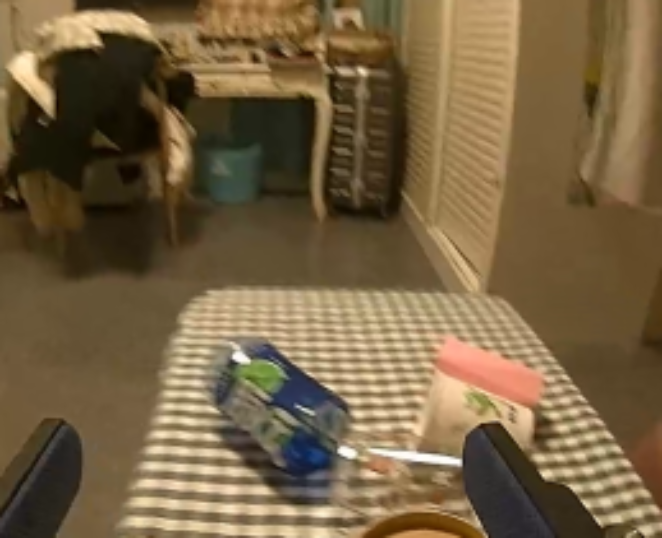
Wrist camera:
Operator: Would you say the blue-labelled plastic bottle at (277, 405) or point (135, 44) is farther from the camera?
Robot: point (135, 44)
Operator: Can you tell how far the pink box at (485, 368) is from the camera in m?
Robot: 0.42
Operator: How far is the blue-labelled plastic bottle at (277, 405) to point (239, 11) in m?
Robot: 2.41
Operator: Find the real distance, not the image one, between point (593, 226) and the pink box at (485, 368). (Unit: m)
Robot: 1.16
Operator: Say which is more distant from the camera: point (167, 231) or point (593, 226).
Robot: point (167, 231)
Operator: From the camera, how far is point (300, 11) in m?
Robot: 2.40
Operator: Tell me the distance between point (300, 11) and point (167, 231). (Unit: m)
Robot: 1.22
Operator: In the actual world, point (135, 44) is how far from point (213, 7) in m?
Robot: 0.94
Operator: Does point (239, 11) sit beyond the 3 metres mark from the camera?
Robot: No
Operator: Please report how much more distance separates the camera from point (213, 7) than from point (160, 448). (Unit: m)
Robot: 1.95
